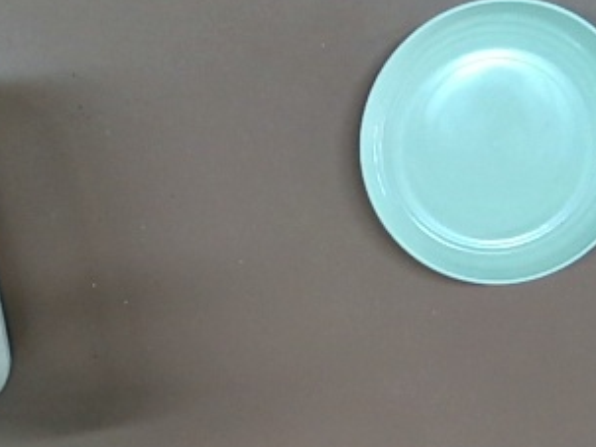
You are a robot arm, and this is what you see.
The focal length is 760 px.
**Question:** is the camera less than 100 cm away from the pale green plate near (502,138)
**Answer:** yes

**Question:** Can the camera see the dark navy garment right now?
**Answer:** no

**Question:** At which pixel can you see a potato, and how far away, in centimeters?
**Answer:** can't see any potato

